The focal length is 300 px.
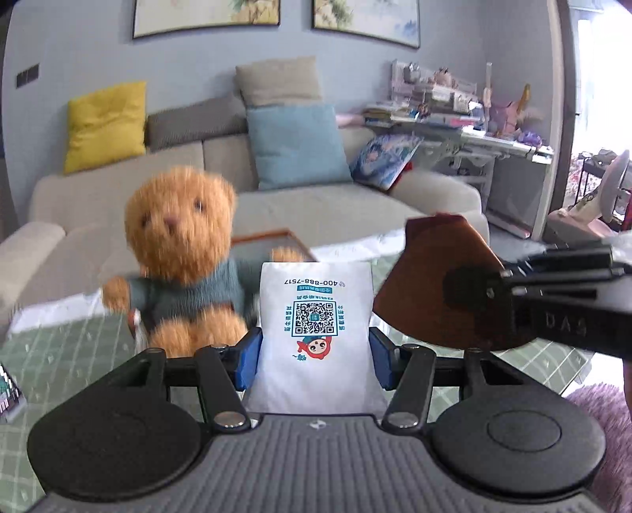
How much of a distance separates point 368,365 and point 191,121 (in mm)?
1398

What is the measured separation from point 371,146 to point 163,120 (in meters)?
1.013

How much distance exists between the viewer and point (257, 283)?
0.287m

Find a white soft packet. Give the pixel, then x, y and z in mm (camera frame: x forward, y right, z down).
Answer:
(315, 316), at (142, -1, 26)

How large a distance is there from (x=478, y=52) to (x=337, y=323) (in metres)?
2.619

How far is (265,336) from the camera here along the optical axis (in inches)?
5.30

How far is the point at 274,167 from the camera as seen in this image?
1190 mm

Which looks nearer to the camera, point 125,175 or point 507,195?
point 125,175

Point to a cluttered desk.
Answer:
(454,115)

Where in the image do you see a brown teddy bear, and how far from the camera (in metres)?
[184, 257], 0.237 metres

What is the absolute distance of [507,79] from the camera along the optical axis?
157.9 cm

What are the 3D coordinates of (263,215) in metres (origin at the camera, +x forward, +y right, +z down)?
(0.944, -0.176, -0.156)

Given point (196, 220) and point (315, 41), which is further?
point (315, 41)

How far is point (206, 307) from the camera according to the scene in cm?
25.0

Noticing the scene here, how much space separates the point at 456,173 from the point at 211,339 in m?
2.127

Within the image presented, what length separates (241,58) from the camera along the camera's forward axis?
120.8 centimetres

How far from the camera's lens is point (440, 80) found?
1.507m

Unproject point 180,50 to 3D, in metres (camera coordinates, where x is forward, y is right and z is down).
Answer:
(1.063, -0.681, -1.059)

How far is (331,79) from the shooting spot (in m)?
1.434

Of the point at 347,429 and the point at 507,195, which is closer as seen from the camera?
the point at 347,429
